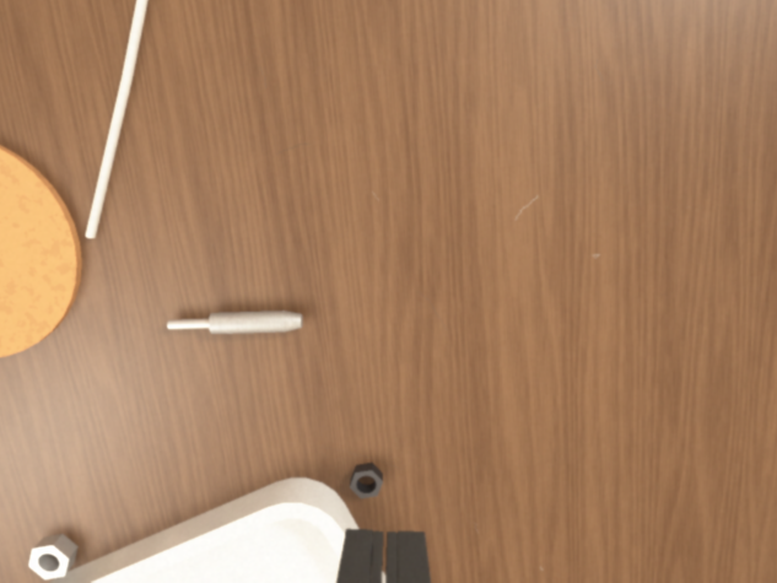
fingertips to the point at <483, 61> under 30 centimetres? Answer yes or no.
Yes.
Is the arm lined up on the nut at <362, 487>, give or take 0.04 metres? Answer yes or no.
No.
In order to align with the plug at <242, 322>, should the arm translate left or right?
Left.
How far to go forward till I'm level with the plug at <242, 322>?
11 centimetres.
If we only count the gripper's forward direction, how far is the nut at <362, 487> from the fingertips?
11 centimetres.
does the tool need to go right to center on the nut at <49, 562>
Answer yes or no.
No.
